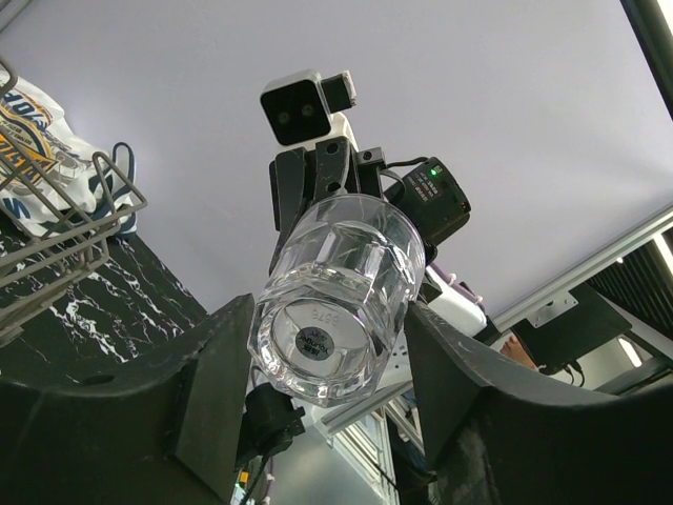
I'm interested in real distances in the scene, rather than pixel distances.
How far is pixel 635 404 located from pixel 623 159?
930mm

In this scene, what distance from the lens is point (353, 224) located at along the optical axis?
0.512 ft

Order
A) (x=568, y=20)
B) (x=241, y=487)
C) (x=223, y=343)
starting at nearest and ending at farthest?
1. (x=223, y=343)
2. (x=241, y=487)
3. (x=568, y=20)

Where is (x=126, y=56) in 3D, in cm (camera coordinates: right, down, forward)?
(-38.6, -36.6, 74.1)

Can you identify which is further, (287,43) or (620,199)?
(620,199)

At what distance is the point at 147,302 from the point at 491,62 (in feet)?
2.414

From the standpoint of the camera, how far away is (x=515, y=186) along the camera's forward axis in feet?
2.632

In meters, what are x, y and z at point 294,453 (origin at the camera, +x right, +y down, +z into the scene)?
(-0.082, 0.374, 0.773)

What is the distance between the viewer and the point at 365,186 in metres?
0.276

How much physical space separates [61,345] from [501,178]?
768 mm

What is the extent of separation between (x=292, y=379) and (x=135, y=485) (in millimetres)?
72

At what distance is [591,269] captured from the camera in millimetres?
837

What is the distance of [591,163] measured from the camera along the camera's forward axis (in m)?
0.788

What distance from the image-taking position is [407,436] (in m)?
1.442

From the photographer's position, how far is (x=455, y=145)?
2.558 feet

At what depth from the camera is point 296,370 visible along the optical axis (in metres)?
0.133

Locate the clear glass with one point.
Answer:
(337,300)

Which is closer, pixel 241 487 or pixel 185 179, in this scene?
pixel 241 487
